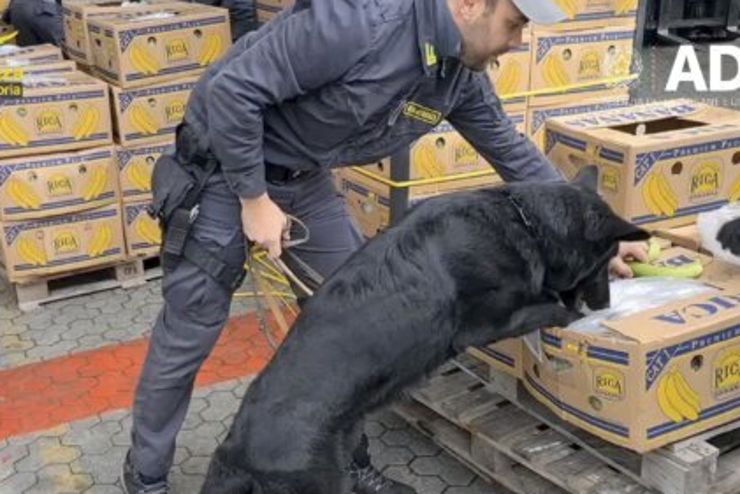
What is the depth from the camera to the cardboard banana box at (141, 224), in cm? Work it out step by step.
Edges: (139, 199), (146, 257)
Real span parallel to the image plane ≈ 31.8 cm
Span in pixels = √((146 - 139)² + (257 - 199)²) = 58 px
Focal length ≈ 880 px
Distance from the camera = focal length × real span / span in pixels = 880 × 31.8 / 58 = 482.5 cm
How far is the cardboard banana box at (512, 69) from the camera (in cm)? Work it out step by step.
Edges: (526, 28), (521, 110)
Real span parallel to the image plane ≈ 35.8 cm
Span in pixels = √((526 - 521)² + (110 - 28)²) = 82 px
Distance from the camera = focal length × real span / span in pixels = 880 × 35.8 / 82 = 384.2 cm
